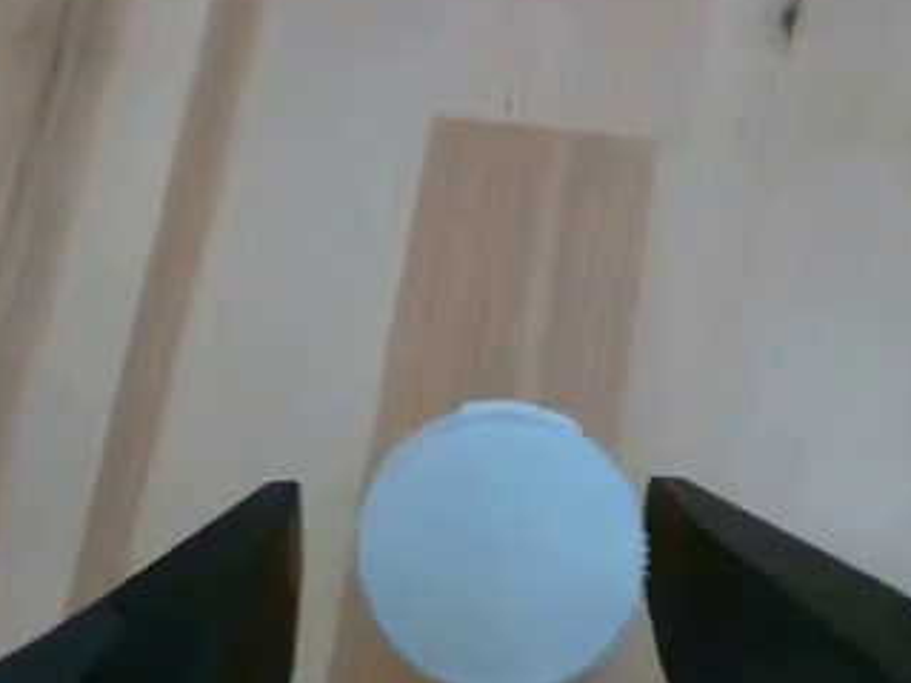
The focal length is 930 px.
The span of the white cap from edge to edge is 2.5 cm.
